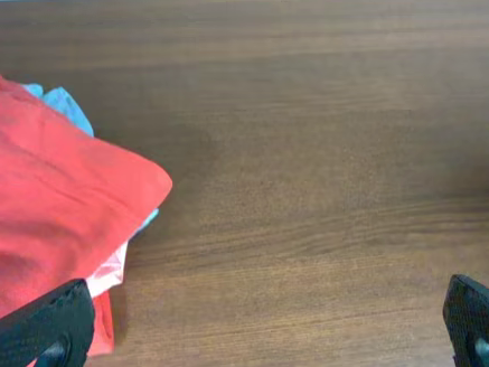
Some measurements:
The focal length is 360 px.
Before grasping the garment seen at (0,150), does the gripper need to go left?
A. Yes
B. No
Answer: A
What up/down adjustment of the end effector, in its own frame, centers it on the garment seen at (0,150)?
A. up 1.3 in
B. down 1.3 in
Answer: B
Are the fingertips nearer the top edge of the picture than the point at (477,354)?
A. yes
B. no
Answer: A
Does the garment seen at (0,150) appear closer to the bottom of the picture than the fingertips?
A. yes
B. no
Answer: B
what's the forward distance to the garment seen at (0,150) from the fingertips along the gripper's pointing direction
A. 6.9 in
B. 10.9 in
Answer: A
